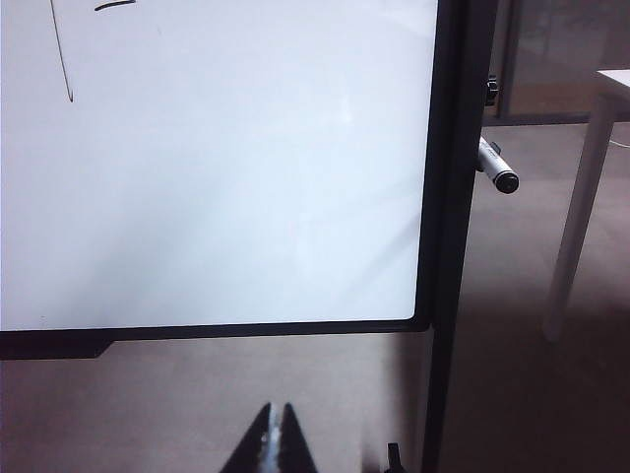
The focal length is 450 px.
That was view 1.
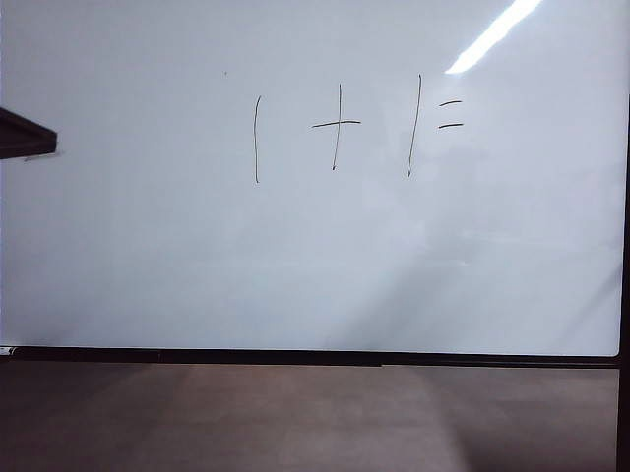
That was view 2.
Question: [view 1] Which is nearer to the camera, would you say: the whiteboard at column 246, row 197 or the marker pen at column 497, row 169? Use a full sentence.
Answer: Looking at the whiteboard at column 246, row 197 and the marker pen at column 497, row 169, what sits nearer the lens is the marker pen.

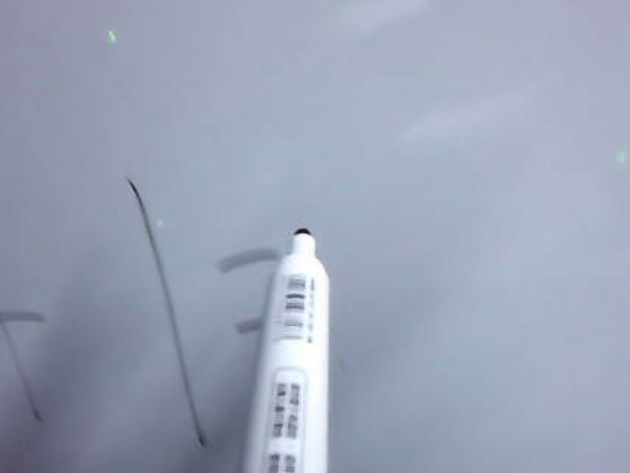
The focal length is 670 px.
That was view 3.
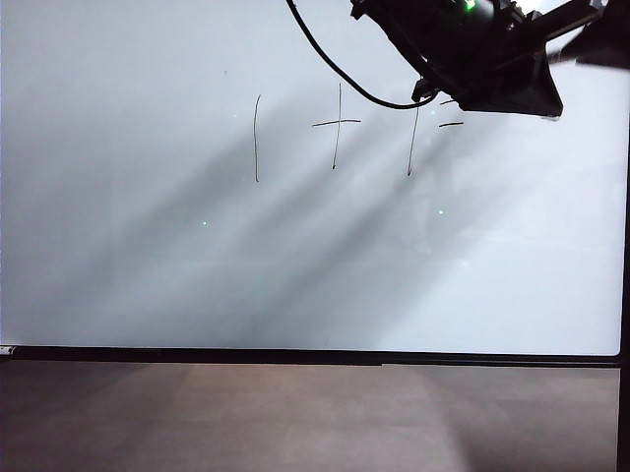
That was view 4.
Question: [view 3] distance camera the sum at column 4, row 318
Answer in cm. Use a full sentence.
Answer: The sum at column 4, row 318 appears at a camera distance of 31.7 cm.

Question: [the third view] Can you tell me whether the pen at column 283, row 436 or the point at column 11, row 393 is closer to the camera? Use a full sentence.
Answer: Looking at the pen at column 283, row 436 and the point at column 11, row 393, the camera sits closer to the pen at column 283, row 436.

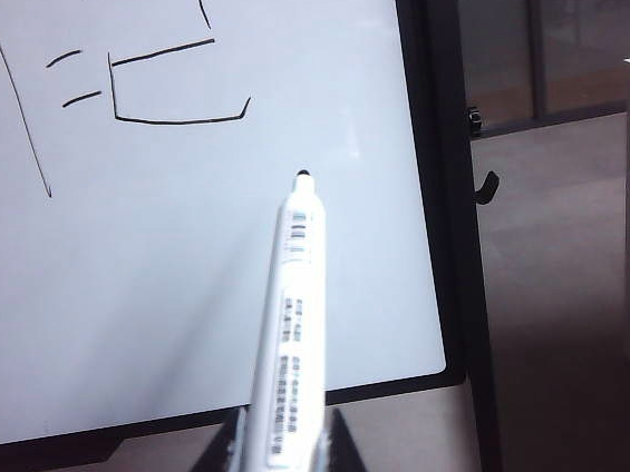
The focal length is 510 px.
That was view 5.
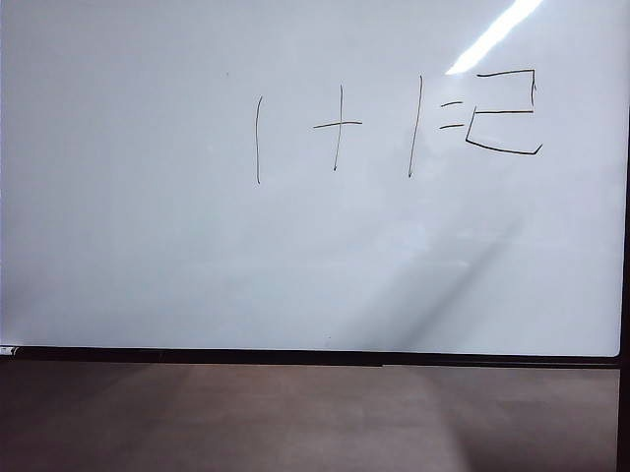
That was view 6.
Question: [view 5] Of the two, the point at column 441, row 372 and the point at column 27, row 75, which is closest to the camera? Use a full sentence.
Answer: Between the point at column 441, row 372 and the point at column 27, row 75, the one closer to the camera is the point at column 27, row 75.

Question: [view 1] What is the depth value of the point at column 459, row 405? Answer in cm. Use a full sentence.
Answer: Seen from the camera, the point at column 459, row 405 lies at a depth of 109.6 cm.

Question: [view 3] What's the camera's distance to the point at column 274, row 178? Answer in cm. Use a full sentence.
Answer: The estimated depth of the point at column 274, row 178 from the camera is 22.9 cm.

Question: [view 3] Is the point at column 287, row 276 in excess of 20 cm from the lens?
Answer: no

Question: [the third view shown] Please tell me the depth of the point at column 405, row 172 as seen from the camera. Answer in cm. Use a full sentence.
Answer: The camera sees the point at column 405, row 172 at a depth of 20.9 cm.

